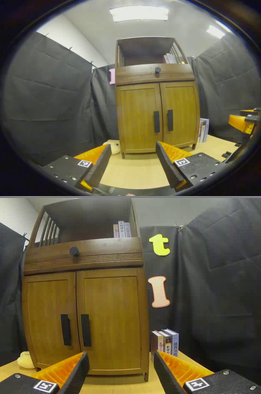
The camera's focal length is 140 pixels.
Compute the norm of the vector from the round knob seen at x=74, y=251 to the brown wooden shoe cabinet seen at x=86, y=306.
11 inches
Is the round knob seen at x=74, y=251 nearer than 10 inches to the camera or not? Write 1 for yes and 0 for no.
0
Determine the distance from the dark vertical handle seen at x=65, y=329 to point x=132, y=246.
That's roughly 20 inches.
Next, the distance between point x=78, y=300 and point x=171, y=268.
Just about 34 inches.
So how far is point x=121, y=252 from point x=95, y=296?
Just about 10 inches.
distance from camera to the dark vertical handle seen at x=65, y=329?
Estimated at 21 inches.
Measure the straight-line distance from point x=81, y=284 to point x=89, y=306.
Estimated: 4 inches.
